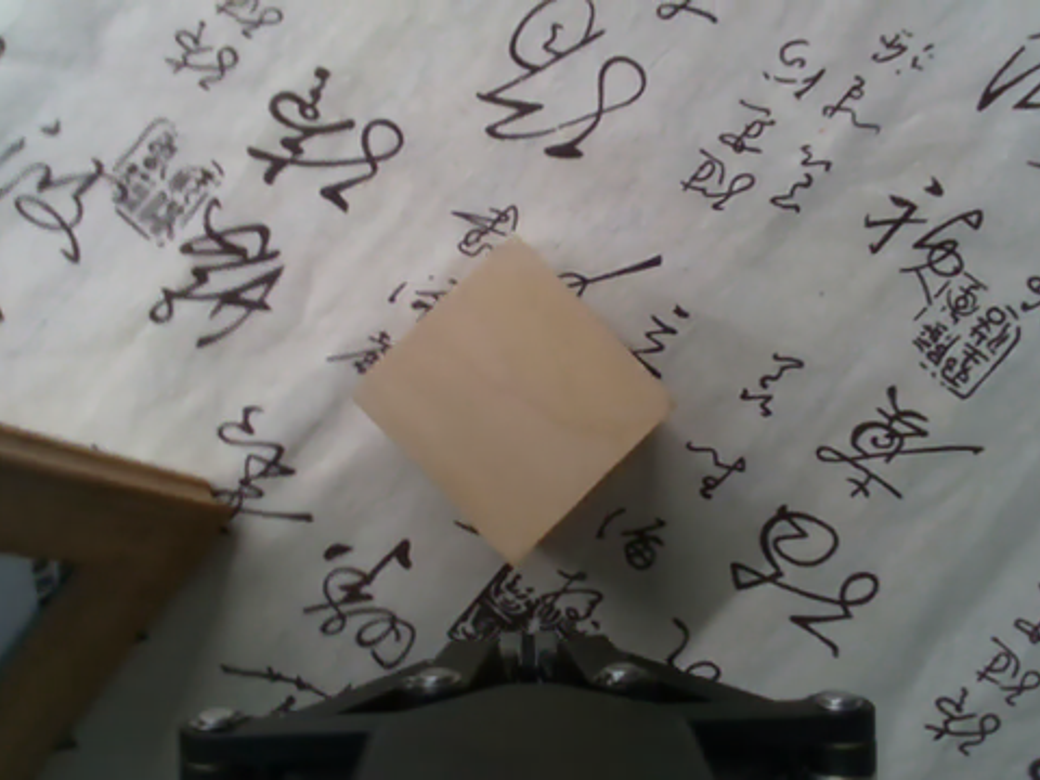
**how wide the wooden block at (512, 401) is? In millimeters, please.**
roughly 59 millimeters

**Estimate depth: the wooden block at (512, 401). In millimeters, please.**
roughly 246 millimeters

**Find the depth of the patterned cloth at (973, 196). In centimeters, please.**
roughly 30.9 centimeters

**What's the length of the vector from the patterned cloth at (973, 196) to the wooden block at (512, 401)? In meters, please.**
roughly 0.168 meters

